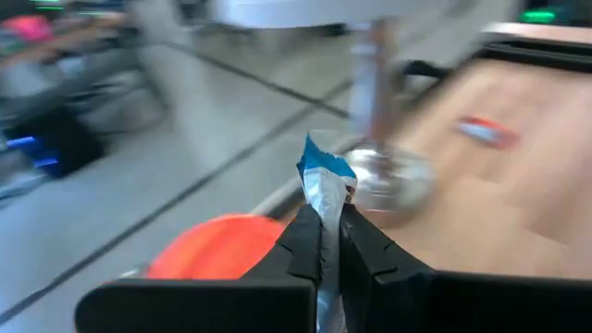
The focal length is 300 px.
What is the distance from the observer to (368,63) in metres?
0.295

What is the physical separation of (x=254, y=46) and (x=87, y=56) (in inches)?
71.23

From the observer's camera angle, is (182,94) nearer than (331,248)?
No

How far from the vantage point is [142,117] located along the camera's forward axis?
292.9 centimetres

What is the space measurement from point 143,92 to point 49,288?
7.303ft

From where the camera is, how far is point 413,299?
43mm

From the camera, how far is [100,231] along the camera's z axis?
1.863 metres

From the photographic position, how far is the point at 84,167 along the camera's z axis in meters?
2.441

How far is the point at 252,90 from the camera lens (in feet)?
9.377

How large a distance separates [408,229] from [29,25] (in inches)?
116.63

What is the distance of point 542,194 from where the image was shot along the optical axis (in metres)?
0.373

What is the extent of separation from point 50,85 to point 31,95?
0.537 ft

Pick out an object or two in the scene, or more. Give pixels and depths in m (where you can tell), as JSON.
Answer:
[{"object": "orange cup", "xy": [218, 249], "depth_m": 0.319}, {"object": "silver-and-blue candy", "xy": [324, 180]}]

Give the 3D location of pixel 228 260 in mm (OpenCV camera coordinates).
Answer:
(-76, 100, 326)

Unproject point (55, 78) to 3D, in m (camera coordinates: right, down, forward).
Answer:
(-2.000, -0.747, 2.439)

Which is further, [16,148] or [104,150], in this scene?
[104,150]

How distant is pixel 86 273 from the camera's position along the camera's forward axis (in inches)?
64.35

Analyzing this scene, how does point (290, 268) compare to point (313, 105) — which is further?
point (313, 105)
